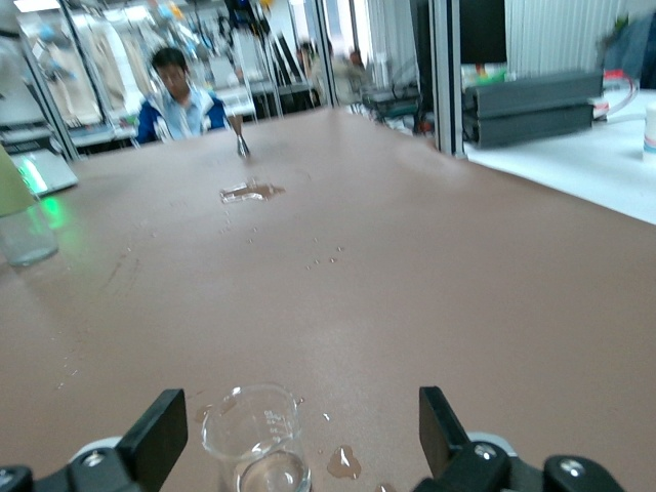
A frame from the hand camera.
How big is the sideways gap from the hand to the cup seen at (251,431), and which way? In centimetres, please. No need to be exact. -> left: 4 cm
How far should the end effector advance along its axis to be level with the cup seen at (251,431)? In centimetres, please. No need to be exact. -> 10 cm
